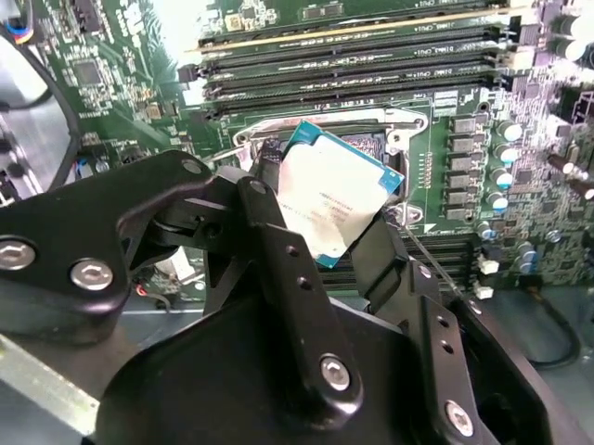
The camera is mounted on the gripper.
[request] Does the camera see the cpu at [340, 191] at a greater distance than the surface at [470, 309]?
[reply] yes
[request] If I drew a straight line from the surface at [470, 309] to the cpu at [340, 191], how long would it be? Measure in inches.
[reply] about 2.4 inches
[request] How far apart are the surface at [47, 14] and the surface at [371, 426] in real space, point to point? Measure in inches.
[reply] about 8.7 inches
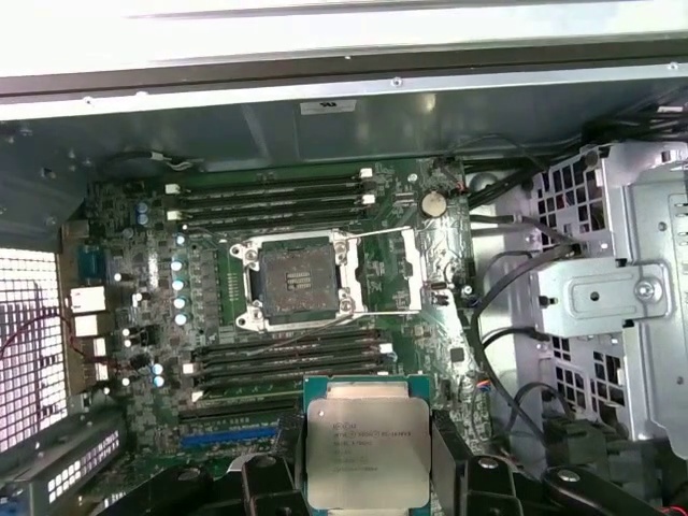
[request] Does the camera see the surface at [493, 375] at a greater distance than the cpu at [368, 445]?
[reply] yes
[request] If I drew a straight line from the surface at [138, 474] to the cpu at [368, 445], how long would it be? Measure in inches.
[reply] about 9.4 inches
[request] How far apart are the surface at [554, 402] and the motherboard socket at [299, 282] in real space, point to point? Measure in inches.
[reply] about 9.4 inches
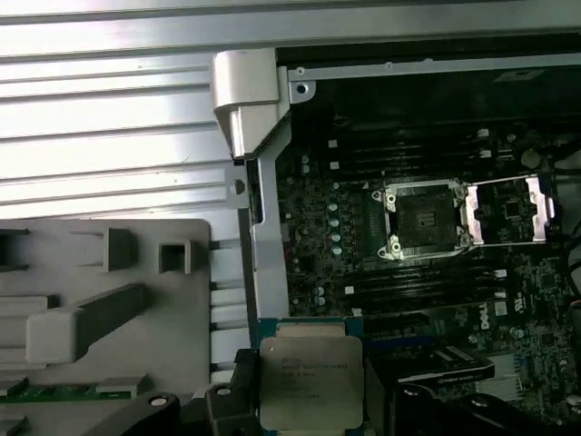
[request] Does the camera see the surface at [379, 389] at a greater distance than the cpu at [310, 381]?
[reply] no
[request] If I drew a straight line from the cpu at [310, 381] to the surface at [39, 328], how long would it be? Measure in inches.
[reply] about 6.4 inches
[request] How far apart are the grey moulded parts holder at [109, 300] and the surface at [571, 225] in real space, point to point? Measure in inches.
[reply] about 17.8 inches
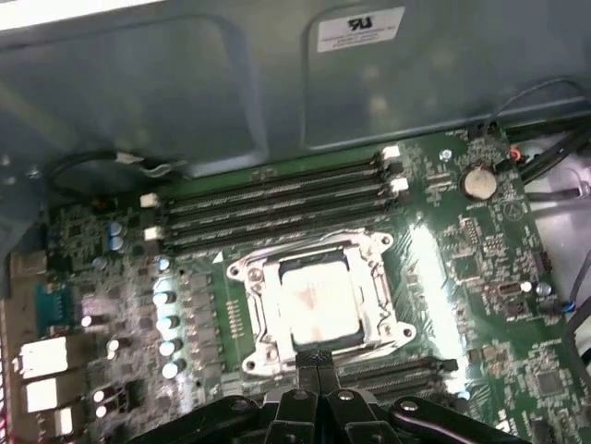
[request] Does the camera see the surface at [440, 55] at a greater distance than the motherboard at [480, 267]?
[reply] no
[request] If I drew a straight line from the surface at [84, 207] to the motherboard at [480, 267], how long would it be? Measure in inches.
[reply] about 9.9 inches
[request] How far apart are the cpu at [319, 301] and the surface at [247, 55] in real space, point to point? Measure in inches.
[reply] about 5.4 inches
